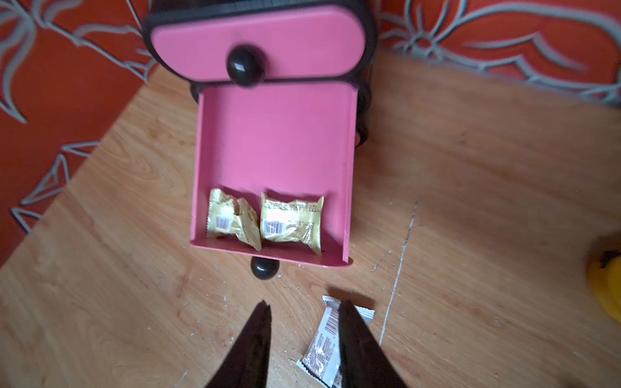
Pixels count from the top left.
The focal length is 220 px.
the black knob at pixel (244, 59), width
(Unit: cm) 2.9
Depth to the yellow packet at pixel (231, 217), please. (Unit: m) 0.238
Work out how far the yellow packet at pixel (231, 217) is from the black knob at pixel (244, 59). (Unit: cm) 14.5
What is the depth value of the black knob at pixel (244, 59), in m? 0.165
